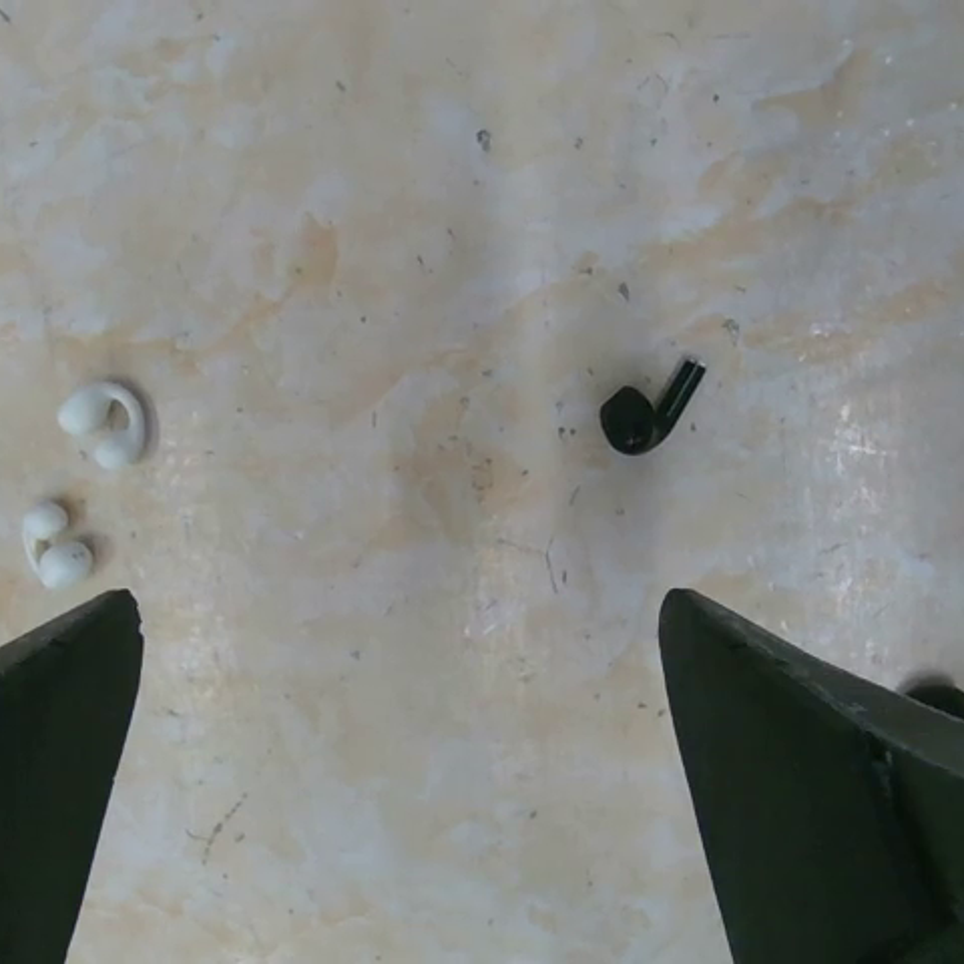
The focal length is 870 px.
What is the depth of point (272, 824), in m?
0.284
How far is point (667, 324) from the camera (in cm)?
23.3
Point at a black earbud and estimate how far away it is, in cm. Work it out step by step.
Location: (637, 426)
Opposite edges: (611, 441), (700, 363)
Size in pixels = sqrt((700 - 611)^2 + (441 - 363)^2) = 118 px
Actual size: about 3.1 cm
Depth = focal length * actual size / size in pixels = 870 * 3.1 / 118 = 22.9 cm
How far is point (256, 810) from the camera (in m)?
0.285
